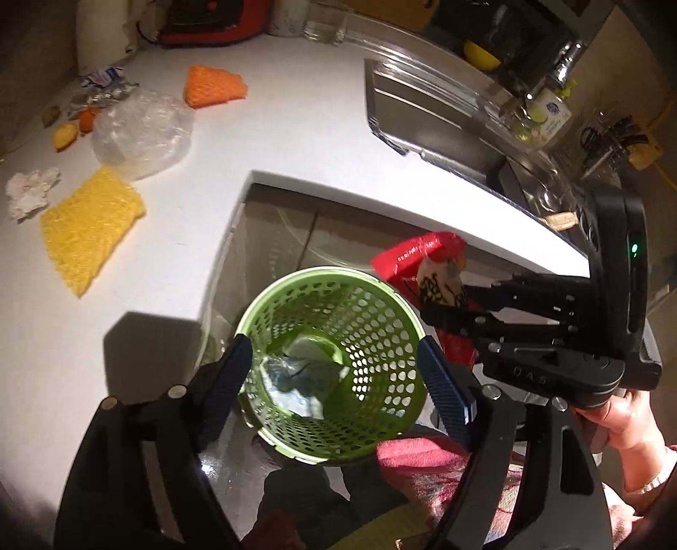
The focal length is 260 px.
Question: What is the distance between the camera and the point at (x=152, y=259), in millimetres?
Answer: The point at (x=152, y=259) lies at roughly 162 mm from the camera.

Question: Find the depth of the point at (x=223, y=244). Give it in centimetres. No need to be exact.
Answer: The point at (x=223, y=244) lies at roughly 19 cm from the camera.

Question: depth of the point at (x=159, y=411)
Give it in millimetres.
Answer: From where the picture was taken, the point at (x=159, y=411) is about 60 mm away.

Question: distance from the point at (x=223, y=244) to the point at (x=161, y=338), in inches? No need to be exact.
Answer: The real-world distance between the point at (x=223, y=244) and the point at (x=161, y=338) is approximately 3 in.

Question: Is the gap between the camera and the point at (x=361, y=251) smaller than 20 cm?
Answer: No

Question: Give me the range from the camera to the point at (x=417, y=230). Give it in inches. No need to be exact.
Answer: Seen from the camera, the point at (x=417, y=230) lies at a depth of 10 in.

